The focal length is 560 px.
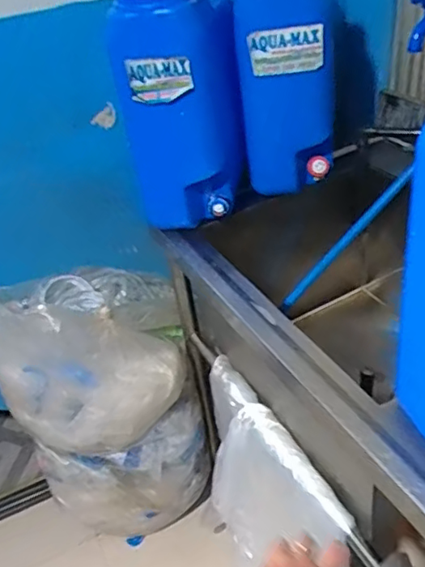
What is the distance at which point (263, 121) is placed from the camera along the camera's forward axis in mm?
1031

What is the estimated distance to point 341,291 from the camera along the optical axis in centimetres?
135.9

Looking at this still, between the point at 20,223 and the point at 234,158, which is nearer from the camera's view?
the point at 234,158

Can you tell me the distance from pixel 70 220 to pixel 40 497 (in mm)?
848

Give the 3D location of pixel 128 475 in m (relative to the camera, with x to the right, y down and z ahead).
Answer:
(-0.189, 0.432, 1.262)

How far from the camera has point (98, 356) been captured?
1.118 m

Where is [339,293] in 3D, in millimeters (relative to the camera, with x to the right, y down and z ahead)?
(313, 25, 1363)

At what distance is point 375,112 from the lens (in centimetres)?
131.5

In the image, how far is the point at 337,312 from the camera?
1.375 meters

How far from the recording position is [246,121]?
1042 millimetres

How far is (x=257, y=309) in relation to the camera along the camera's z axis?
0.875 meters

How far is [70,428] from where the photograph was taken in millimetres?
1166

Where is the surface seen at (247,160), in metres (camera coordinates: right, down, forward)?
(0.069, -0.242, 1.093)

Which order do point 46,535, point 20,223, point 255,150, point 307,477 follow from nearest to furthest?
point 307,477 → point 255,150 → point 20,223 → point 46,535

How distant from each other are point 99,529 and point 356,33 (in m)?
1.360

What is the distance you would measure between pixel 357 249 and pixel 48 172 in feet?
2.384

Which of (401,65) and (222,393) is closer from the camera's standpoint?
(222,393)

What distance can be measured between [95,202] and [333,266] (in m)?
0.588

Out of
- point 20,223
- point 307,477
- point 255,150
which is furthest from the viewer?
point 20,223

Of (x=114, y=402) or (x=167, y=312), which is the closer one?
(x=114, y=402)

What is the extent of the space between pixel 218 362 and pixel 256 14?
2.207ft

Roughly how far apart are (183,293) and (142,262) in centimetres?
23.4

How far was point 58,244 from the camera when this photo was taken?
4.237ft
